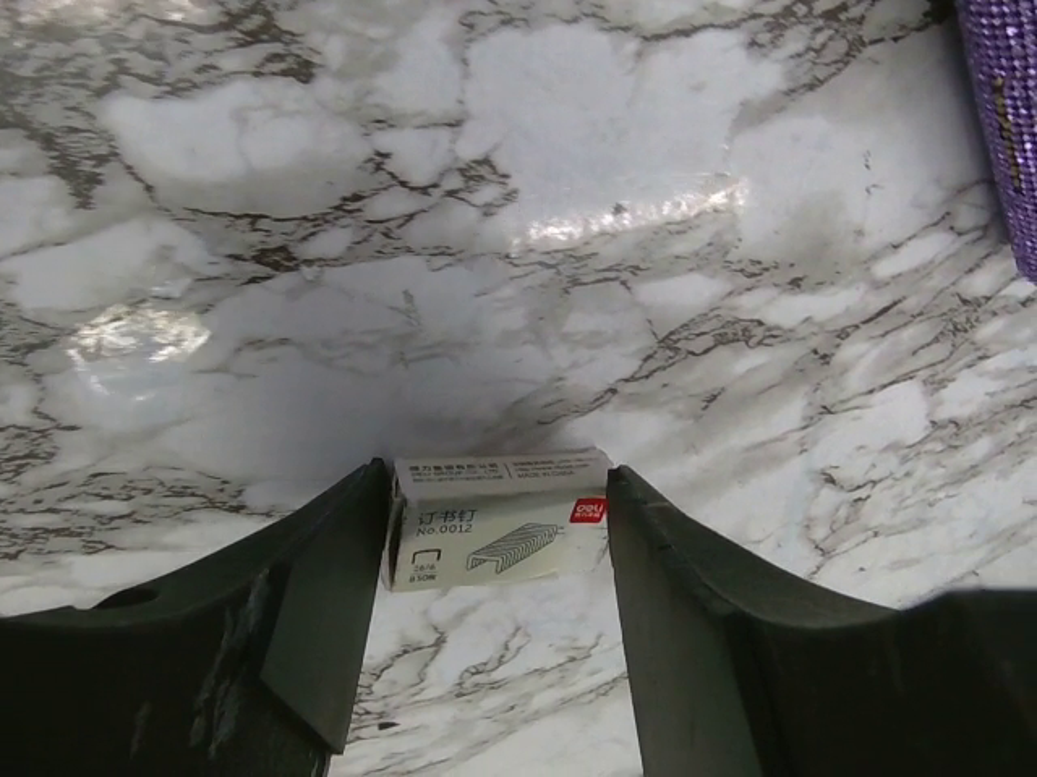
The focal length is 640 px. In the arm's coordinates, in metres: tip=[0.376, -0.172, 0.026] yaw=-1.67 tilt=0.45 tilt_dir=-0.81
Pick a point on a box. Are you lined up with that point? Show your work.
Box: pixel (503, 518)
Spot straight below the gripper: (495, 476)
Error right in the image ≈ -0.001 m
Error up in the image ≈ -0.004 m
Image right, in the arm's axes = (cos(yaw), sin(yaw)) = (cos(-1.67), sin(-1.67)) = (-0.099, -0.995)
Image up, in the arm's axes = (-sin(yaw), cos(yaw)) = (0.995, -0.099)
Move = error right × image right + error up × image up = -0.001 × (-0.099, -0.995) + (-0.004) × (0.995, -0.099) = (-0.004, 0.001) m
New position = tip + move = (0.376, -0.172) + (-0.004, 0.001) = (0.372, -0.171) m
Distance to move = √((-0.004)² + 0.001²) = 0.004 m
Lined up (within 0.02 m)? 0.004 < 0.02, so yes
